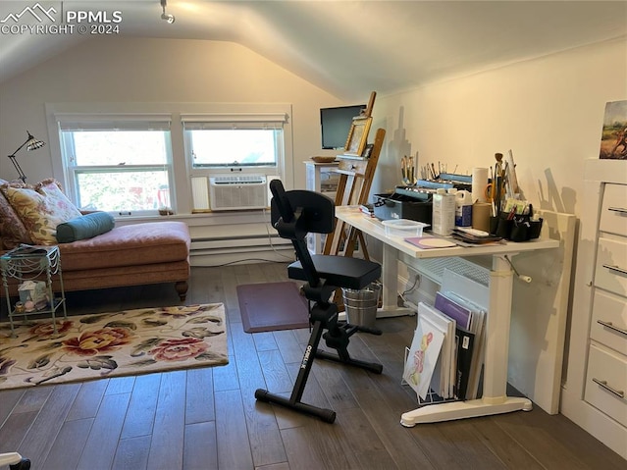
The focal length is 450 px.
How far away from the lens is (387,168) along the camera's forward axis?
376cm

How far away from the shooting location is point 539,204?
2.08 m

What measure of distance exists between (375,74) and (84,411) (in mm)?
2742

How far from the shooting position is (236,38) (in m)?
4.13

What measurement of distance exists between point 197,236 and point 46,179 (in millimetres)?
1424

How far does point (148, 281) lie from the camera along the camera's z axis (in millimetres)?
3413

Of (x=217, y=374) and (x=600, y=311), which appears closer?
(x=600, y=311)

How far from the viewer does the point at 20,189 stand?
319cm

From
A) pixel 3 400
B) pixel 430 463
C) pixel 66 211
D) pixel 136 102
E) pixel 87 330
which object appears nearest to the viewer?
pixel 430 463

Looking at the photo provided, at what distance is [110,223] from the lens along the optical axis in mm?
3697

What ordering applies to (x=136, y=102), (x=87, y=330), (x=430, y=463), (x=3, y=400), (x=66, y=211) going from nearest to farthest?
(x=430, y=463) → (x=3, y=400) → (x=87, y=330) → (x=66, y=211) → (x=136, y=102)

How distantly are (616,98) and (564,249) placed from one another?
0.61 m

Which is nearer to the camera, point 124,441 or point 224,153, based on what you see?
point 124,441

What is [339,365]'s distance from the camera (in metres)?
2.47

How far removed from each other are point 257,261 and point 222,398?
2.57m

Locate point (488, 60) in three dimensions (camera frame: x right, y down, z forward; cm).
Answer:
(87, -87, 225)

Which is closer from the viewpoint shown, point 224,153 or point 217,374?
point 217,374

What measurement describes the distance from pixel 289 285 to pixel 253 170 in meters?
1.39

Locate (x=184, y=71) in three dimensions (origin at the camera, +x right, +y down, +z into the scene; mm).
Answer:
(-1209, -1542, 4272)

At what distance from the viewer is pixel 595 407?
184 cm

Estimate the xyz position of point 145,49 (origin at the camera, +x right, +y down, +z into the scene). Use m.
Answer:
(-1.54, -1.70, 4.16)

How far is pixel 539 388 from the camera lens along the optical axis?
6.78 ft

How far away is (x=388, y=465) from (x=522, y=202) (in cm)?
118
